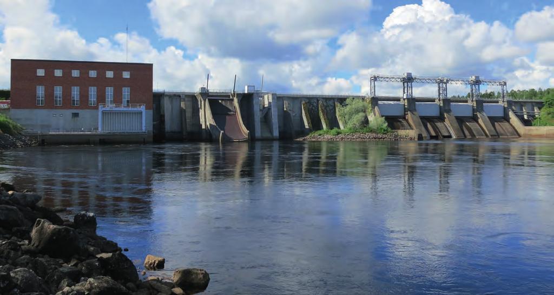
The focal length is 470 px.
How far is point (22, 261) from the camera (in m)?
7.20
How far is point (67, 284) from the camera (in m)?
6.87
